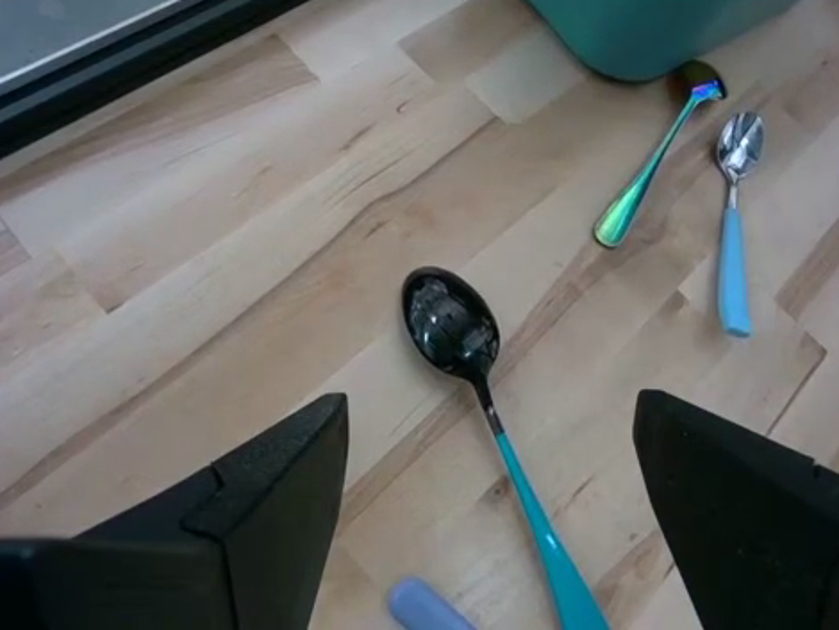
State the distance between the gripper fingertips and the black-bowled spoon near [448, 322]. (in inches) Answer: 6.6
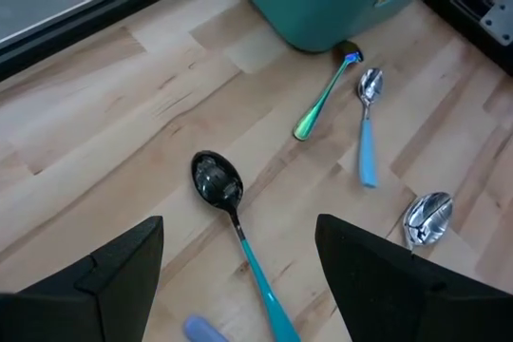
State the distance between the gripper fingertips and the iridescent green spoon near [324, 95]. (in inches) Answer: 11.0
